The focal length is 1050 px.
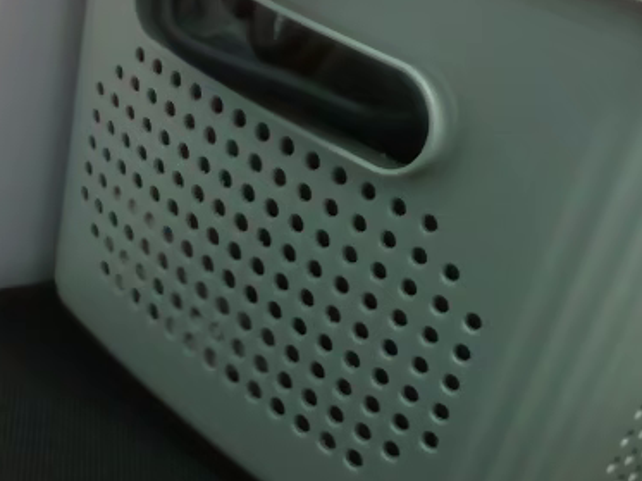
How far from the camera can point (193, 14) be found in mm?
312

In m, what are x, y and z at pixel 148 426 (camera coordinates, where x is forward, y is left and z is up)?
(0.367, 0.060, -0.065)

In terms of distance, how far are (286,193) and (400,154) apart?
0.148 ft

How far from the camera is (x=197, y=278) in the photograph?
1.110 feet

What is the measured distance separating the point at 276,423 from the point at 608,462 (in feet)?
0.334

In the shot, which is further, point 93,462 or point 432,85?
point 93,462

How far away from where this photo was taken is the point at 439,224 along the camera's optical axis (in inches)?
10.87

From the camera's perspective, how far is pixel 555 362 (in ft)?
0.906

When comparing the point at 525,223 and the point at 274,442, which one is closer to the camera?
the point at 525,223

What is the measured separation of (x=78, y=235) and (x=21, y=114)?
49 millimetres

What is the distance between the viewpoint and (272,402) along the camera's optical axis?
332 millimetres

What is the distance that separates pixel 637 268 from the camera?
26.5 centimetres

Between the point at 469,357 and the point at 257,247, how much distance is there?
0.240 feet

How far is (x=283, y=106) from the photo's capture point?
11.45 inches

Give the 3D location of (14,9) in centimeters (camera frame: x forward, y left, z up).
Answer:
(36.9, 10.7, 8.0)

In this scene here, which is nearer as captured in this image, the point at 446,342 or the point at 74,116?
the point at 446,342

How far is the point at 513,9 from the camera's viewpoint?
0.248 m

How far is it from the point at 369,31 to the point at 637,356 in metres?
0.114

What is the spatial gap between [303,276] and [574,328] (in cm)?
8.0

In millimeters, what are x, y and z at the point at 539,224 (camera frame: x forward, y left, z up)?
(261, -54, 4)

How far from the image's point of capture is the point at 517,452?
0.290 metres
